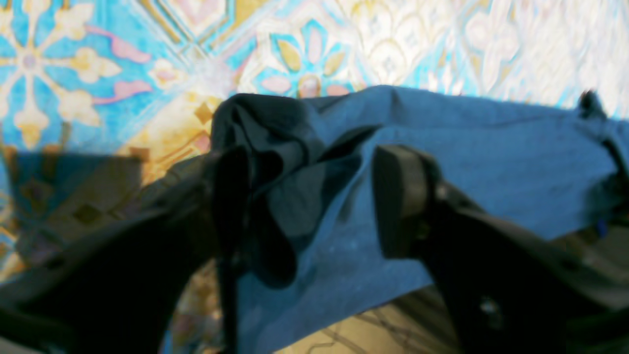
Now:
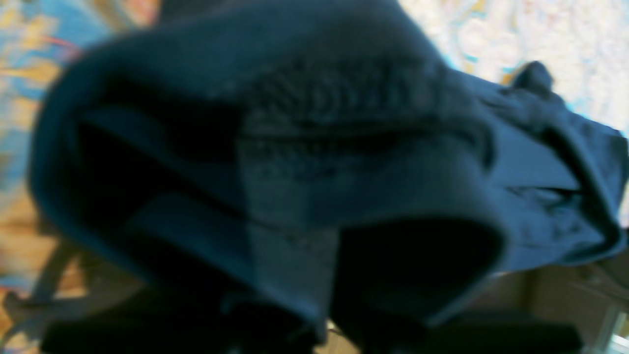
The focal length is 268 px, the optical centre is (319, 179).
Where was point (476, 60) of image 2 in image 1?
[485, 51]
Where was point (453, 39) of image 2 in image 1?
[465, 31]
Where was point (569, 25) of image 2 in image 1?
[566, 17]
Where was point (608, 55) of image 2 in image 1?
[599, 46]
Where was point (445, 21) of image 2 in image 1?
[459, 14]
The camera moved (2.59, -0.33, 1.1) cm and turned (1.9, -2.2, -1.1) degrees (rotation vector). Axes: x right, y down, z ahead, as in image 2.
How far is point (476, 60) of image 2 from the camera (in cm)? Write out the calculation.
Same point in image 1: (485, 51)
Lens distortion: small
With the camera's turn undone = (485, 51) rotated by (-1.9, 2.2, 1.1) degrees = (499, 62)
Parallax in x = 499 - 476 = 23 px
Pixels from centre = 499 - 319 = 180 px
Depth = (focal length * move right - pixels from centre * move ahead) / parallax = (268 * 2.59 - 180 * 1.1) / 23 = (694.12 - 198) / 23 = 496.12 / 23 = 21.6 cm
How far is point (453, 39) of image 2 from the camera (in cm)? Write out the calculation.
Same point in image 1: (465, 31)
Lens distortion: small
With the camera's turn undone = (465, 31) rotated by (-1.9, 2.2, 1.1) degrees = (479, 42)
Parallax in x = 479 - 453 = 26 px
Pixels from centre = 479 - 319 = 160 px
Depth = (focal length * move right - pixels from centre * move ahead) / parallax = (268 * 2.59 - 160 * 1.1) / 26 = (694.12 - 176) / 26 = 518.12 / 26 = 19.9 cm
